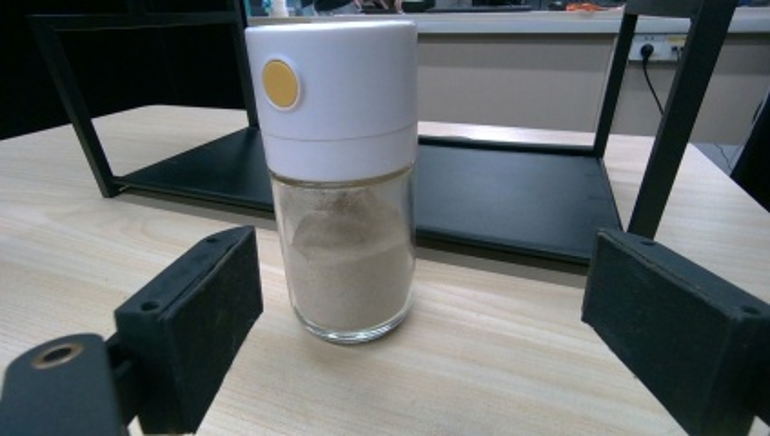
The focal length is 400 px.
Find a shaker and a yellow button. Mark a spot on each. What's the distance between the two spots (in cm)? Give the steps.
Shaker: at (333, 68), depth ≈ 11.2 cm
Yellow button: at (278, 77), depth ≈ 11.5 cm
Gap across the image ≈ 1.6 cm
Depth gap = 11.5 − 11.2 = 0.3 cm
Straight-line distance = √(gap across the image² + depth gap²) = √(1.6² + 0.3²) = 1.6 cm
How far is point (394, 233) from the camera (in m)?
0.156
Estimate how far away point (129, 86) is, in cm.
129.1
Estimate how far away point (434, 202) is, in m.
0.285
